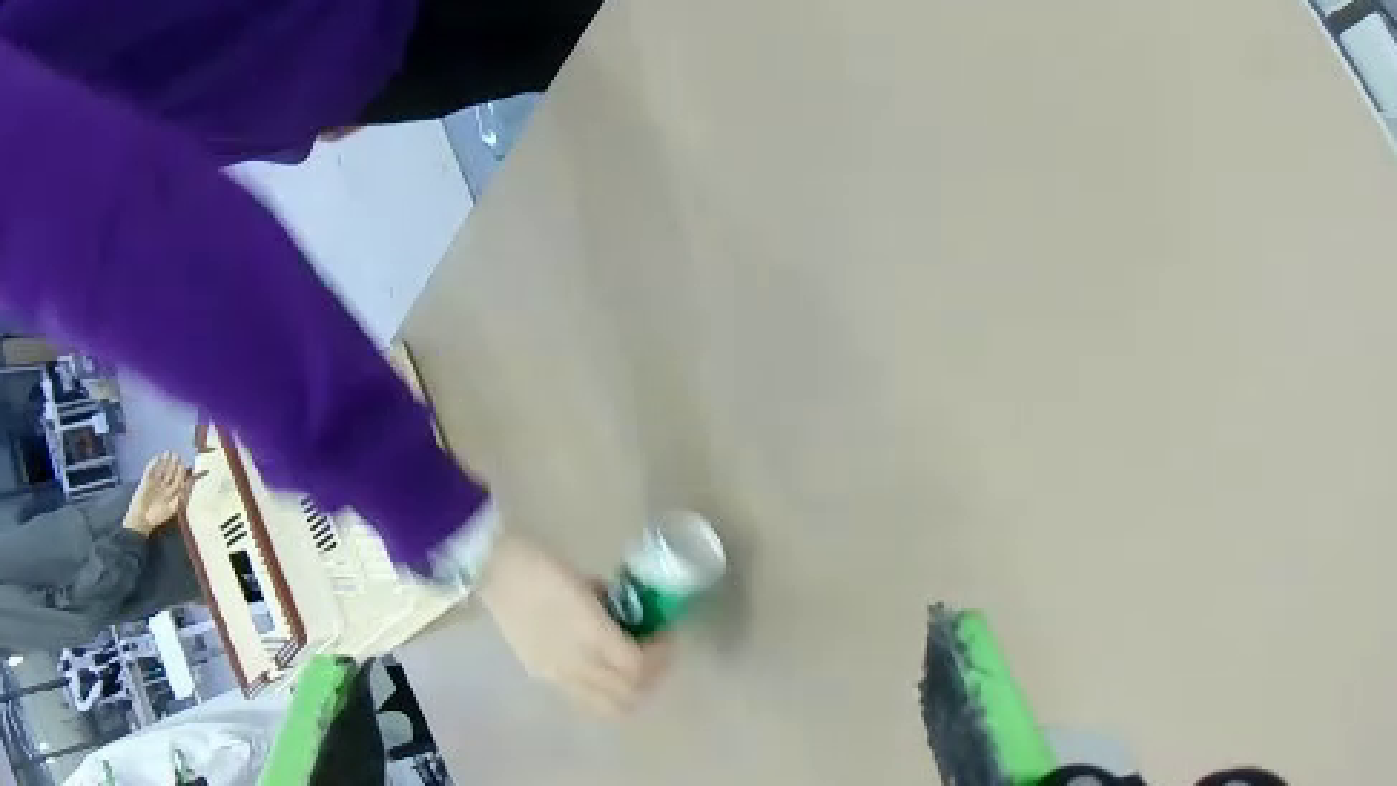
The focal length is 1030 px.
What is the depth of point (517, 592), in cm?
64.3
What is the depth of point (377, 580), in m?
0.894
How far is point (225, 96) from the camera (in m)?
0.671
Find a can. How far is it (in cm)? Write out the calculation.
Position in the image: (675, 563)
Edge pixels: (638, 546), (692, 600)
Apparent size = √((692 - 638)² + (600 - 546)²) = 76 px
Real size ≈ 5.1 cm
Distance from the camera = focal length × real size / apparent size = 1030 × 5.1 / 76 = 69.1 cm
